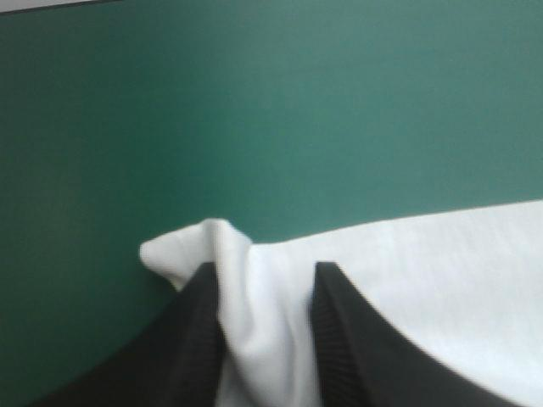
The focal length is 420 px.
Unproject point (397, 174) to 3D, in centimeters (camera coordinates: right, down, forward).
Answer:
(4.3, -0.3, 13.8)

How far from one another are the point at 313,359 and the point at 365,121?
80 millimetres

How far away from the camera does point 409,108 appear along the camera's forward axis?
14.9 cm

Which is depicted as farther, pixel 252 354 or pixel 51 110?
pixel 51 110

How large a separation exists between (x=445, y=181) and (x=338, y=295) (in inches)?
2.63

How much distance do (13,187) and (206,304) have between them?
86mm

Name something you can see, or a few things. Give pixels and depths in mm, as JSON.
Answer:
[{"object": "teal-green cover", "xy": [297, 109], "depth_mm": 149}, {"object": "T-shirt", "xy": [423, 254], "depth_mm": 134}]

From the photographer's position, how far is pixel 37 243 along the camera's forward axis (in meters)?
0.133

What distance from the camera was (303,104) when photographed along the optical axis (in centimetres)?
15.0

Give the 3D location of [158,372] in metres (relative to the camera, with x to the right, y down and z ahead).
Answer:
(-0.017, 0.030, 0.067)

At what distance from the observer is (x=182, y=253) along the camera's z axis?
13.1 centimetres

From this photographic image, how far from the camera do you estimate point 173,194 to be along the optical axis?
5.45 inches

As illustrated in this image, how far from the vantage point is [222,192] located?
13.7 cm

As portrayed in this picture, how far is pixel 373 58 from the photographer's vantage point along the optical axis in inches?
6.22

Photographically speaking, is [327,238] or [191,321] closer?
[191,321]

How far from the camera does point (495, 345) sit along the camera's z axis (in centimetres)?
12.1

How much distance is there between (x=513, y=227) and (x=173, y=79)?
5.02 inches
